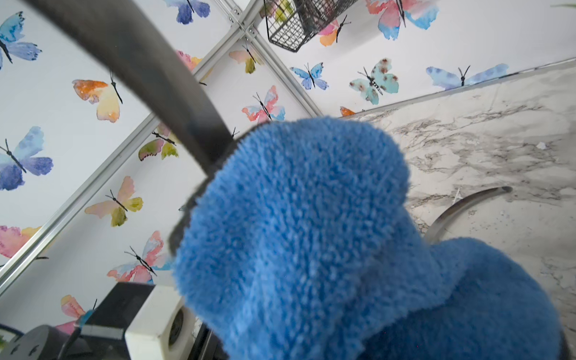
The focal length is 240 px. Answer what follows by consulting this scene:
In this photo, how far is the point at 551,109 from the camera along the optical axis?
323 millimetres

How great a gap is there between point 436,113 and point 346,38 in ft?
0.894

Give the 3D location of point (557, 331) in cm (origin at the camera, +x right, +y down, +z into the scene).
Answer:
(7.5, 3.9, 6.6)

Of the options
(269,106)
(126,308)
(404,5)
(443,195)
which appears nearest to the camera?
(126,308)

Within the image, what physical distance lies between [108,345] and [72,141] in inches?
25.28

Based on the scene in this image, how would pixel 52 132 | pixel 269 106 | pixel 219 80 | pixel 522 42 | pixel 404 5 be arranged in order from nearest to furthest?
pixel 522 42, pixel 404 5, pixel 52 132, pixel 219 80, pixel 269 106

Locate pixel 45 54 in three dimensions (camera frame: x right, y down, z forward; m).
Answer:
(-0.552, -0.268, 0.558)

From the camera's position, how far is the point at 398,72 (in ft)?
1.869

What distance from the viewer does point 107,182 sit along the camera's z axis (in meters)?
0.618

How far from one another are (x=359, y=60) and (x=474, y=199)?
0.428 m

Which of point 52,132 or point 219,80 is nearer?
point 52,132

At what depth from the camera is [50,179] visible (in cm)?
56.7

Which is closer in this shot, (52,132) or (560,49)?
(560,49)

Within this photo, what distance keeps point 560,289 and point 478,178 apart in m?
0.156

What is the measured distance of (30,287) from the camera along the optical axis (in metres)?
0.547

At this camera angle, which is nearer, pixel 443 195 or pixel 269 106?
pixel 443 195

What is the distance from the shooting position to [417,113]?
0.521 m

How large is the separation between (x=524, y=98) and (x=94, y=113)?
2.875 ft

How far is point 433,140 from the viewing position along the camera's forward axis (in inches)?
17.48

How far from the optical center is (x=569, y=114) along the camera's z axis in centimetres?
30.4

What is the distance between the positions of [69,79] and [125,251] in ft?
1.353

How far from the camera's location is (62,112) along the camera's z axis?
57.4 centimetres

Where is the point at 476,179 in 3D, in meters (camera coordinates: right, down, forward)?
(0.271, -0.001, 0.340)
